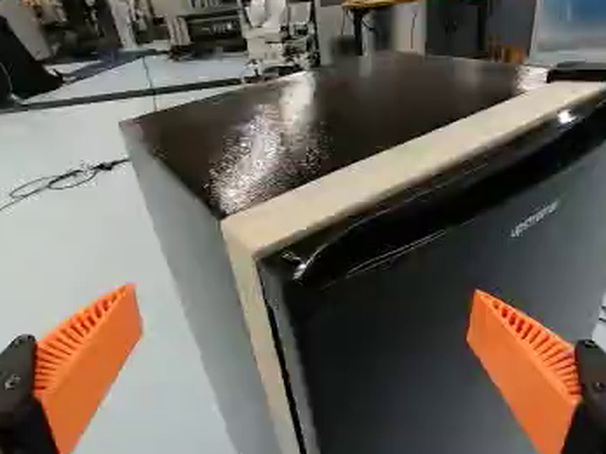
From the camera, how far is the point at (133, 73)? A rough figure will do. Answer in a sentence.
Relative to the camera, the point at (133, 73) sits at a depth of 557 centimetres.

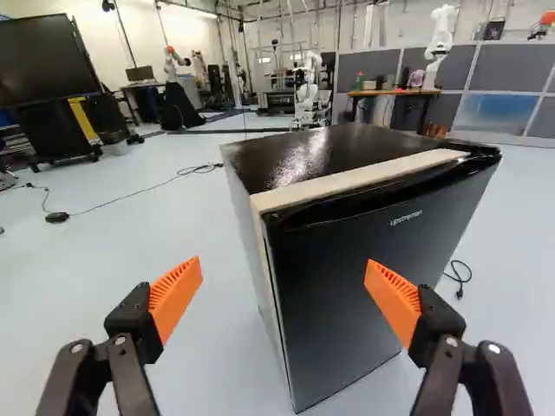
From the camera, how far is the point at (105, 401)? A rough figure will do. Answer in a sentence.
Relative to the camera, the point at (105, 401) sits at a depth of 74 centimetres.

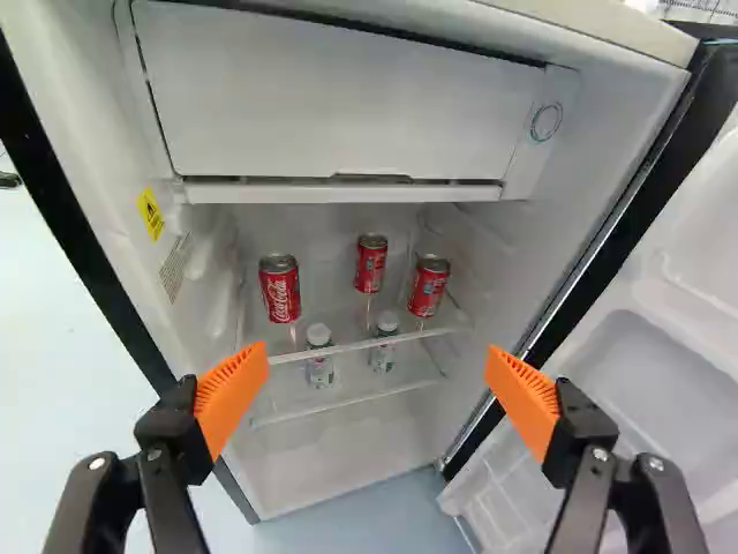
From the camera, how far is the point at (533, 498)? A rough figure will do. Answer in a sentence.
Relative to the camera, the point at (533, 498) sits at a depth of 38 centimetres.

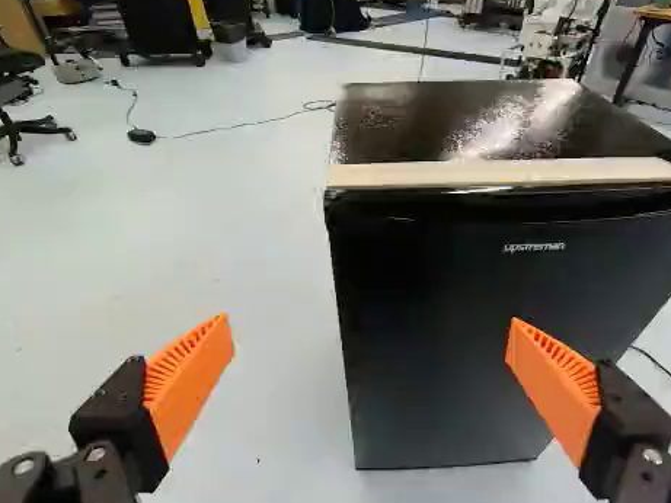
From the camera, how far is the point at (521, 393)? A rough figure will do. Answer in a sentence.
Relative to the camera, the point at (521, 393) sits at a depth of 61 centimetres.

